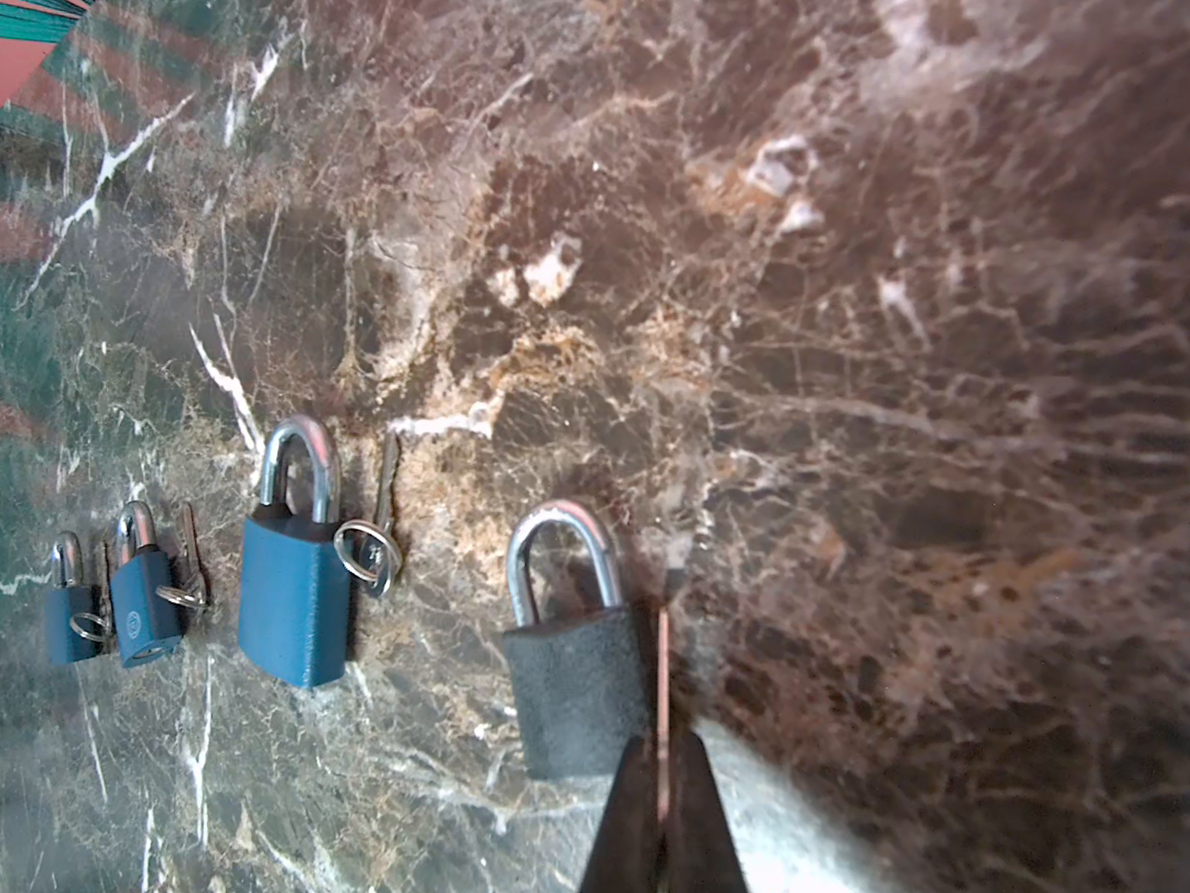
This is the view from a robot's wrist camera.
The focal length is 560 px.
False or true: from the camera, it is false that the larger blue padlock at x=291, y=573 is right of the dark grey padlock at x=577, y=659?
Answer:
true
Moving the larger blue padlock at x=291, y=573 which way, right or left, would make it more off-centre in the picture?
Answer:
left
